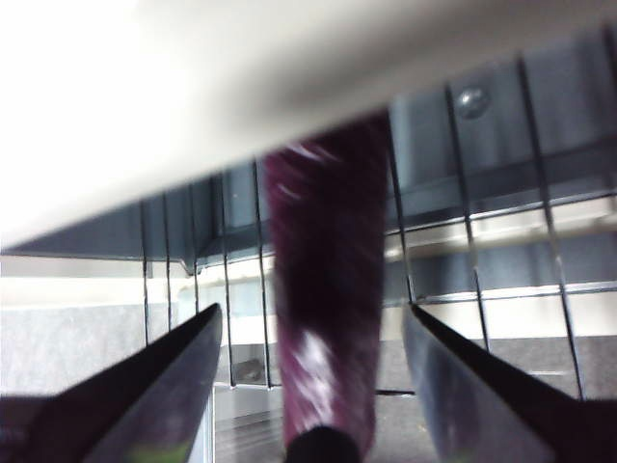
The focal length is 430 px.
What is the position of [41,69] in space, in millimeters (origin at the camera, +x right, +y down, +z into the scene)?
(-39, -23, 62)

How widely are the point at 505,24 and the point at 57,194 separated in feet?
0.340

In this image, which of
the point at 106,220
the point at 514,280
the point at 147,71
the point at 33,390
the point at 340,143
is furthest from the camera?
the point at 33,390

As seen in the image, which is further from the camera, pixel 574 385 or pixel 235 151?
pixel 574 385

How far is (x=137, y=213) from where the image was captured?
0.260 metres

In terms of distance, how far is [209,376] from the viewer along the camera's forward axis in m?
0.118

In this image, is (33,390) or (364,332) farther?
(33,390)

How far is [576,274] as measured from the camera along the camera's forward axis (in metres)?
0.158

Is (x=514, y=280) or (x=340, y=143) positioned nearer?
(x=340, y=143)

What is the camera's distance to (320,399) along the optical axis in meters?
0.120

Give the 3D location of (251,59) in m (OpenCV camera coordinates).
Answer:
(-0.010, -0.026, 0.067)

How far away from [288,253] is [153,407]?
0.053m

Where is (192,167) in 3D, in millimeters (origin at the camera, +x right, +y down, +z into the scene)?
(-30, -15, 104)

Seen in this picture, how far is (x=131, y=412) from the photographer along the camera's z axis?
77 mm

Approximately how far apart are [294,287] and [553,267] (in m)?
0.102

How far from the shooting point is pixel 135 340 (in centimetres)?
38.6

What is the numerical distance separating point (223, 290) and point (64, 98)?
20.4 centimetres

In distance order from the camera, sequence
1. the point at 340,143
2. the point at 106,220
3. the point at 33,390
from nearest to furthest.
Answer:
the point at 340,143 → the point at 106,220 → the point at 33,390

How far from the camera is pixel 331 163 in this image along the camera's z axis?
0.395 feet

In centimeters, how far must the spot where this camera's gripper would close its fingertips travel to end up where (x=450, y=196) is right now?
8.4

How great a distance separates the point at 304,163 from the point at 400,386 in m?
0.161

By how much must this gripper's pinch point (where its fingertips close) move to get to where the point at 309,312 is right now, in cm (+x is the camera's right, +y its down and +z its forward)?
(-0.2, -0.3, -1.2)

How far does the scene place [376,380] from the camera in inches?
5.07

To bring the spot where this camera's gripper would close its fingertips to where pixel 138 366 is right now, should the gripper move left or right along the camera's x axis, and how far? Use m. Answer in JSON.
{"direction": "left", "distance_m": 0.037}

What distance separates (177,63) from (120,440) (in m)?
0.063

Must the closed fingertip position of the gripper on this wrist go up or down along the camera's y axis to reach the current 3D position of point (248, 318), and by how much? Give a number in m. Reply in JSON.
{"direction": "down", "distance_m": 0.026}

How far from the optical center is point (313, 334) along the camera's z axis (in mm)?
121
